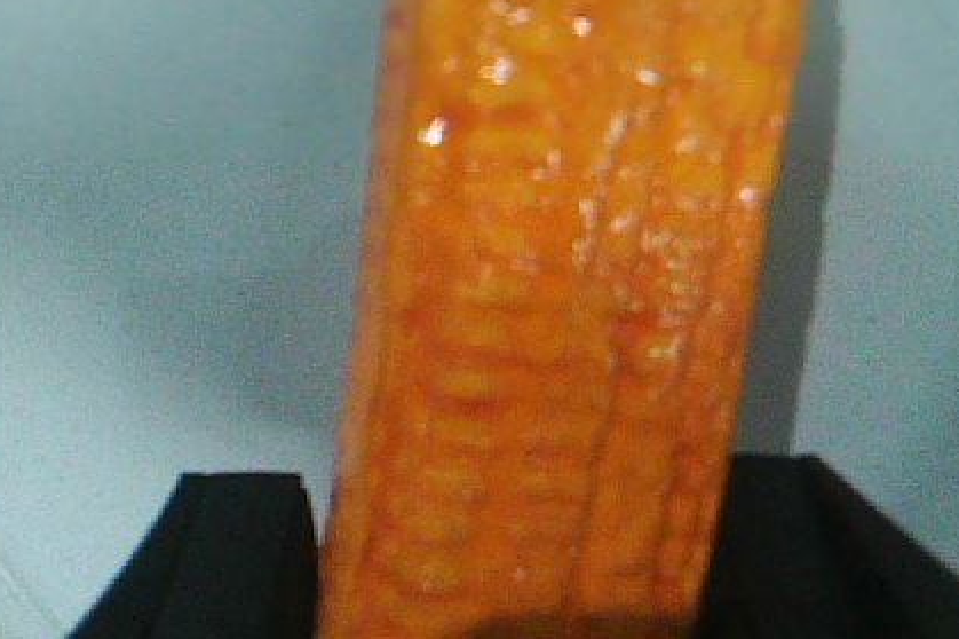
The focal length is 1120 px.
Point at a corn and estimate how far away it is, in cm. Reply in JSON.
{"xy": [596, 21], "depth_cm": 8.7}
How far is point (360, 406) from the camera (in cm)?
9.7
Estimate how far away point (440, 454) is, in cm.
9.2
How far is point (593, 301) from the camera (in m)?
0.09
